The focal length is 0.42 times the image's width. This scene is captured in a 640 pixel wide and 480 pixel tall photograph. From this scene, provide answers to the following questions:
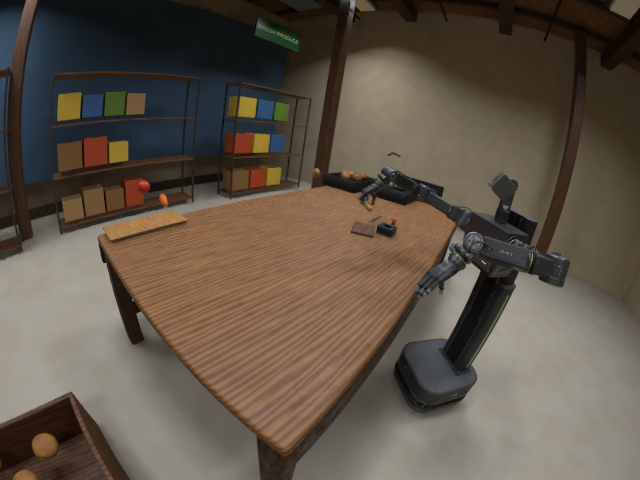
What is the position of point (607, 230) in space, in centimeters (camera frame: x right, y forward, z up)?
(557.3, 305.2, 18.4)

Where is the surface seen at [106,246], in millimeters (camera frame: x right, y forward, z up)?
(-1080, 1061, -33)

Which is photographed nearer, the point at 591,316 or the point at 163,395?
the point at 163,395

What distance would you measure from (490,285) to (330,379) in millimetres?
1015

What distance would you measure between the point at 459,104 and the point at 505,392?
4947mm

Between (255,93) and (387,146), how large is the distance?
3.359m

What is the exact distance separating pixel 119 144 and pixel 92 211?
1.004 meters

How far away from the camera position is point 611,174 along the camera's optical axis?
278.3 cm

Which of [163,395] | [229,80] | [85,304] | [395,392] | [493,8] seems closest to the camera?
[163,395]

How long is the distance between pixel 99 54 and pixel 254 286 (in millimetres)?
4857

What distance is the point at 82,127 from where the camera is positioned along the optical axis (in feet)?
9.476

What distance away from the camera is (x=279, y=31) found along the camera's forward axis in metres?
4.181

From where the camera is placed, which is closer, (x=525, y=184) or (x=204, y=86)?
(x=525, y=184)

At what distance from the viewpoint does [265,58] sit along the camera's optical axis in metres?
5.408

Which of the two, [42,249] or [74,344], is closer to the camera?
[74,344]

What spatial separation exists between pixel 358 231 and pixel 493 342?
1670mm

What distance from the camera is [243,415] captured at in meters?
0.521

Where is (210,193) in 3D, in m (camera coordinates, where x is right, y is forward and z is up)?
(-2.098, 4.811, 0.891)

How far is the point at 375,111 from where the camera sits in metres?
5.352

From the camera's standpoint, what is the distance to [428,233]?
1969 millimetres

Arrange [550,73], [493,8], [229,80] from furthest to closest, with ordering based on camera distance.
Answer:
[229,80] → [550,73] → [493,8]

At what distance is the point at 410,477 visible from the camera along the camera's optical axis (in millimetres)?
925

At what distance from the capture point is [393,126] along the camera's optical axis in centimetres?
523.0
